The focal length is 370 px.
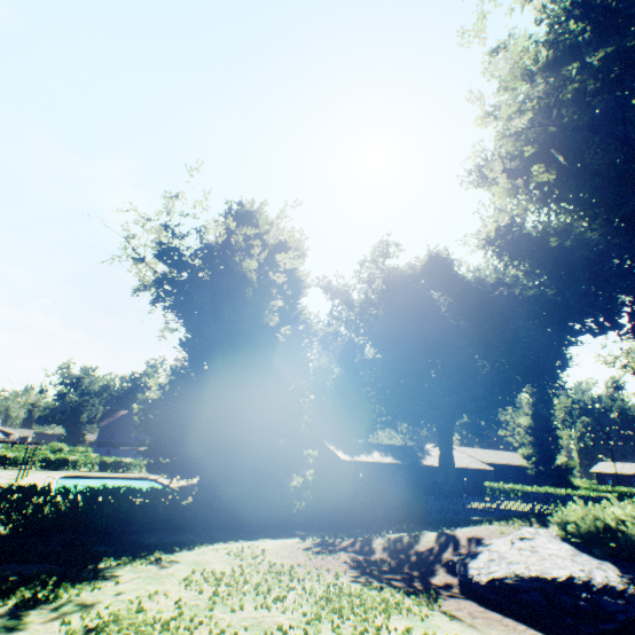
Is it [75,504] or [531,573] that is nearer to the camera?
[531,573]

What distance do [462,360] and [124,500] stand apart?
30.8m

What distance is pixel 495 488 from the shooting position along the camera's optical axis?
160 ft

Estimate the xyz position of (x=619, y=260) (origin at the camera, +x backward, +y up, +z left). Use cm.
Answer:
(-1787, 281, -1492)

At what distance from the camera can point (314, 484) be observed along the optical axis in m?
34.4

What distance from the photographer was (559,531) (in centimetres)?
894

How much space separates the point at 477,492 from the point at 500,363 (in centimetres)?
1975

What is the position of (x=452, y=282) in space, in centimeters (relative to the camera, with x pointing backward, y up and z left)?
(-3376, 325, -1250)

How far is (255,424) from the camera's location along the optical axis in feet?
83.2

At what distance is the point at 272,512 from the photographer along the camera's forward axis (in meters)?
20.5

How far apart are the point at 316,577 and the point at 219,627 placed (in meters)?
3.48

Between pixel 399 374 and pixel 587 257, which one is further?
pixel 399 374

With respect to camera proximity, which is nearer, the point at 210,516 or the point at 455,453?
the point at 210,516

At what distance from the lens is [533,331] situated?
2497cm

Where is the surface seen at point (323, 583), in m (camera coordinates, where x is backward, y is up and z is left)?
(-8.37, -6.01, -0.15)

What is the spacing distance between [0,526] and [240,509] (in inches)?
378

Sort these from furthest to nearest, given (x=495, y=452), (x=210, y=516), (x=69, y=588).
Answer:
1. (x=495, y=452)
2. (x=210, y=516)
3. (x=69, y=588)

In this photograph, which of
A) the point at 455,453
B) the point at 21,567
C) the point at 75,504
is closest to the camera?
the point at 21,567

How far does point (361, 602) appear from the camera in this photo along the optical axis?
293 inches

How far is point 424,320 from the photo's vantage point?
4095cm

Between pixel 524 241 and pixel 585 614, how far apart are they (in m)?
25.9

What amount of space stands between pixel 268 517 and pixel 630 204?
2701 cm

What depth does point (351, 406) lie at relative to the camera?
4090cm
